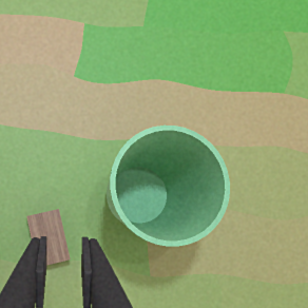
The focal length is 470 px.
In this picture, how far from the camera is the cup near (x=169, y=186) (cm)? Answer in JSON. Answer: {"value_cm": 35.9}
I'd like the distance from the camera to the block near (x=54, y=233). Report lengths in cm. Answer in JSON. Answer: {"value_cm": 33.1}
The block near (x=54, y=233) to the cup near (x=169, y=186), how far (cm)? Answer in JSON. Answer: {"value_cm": 9.3}
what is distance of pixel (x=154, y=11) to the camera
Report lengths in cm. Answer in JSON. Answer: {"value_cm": 39.1}
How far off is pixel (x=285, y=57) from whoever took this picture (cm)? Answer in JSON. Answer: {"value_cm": 41.1}
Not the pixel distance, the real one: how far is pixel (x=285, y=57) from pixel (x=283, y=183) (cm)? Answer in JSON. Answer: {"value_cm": 10.4}
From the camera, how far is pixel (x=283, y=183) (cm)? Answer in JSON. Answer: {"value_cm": 39.3}
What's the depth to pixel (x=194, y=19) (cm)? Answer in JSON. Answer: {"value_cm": 39.8}
